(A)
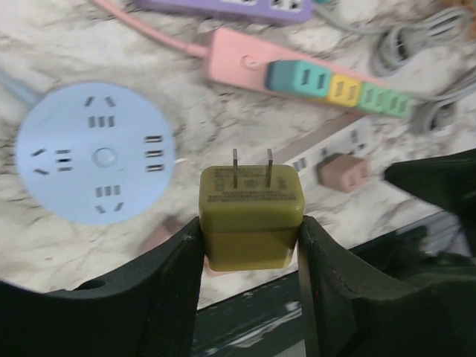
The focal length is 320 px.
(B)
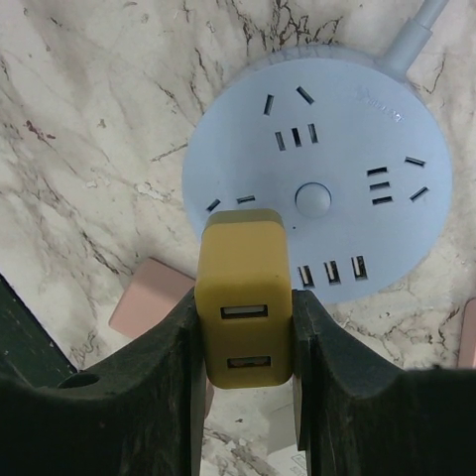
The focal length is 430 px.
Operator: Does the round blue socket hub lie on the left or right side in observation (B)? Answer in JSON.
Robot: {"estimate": "right"}
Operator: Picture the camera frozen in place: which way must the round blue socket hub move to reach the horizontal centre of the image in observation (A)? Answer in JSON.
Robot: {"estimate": "right"}
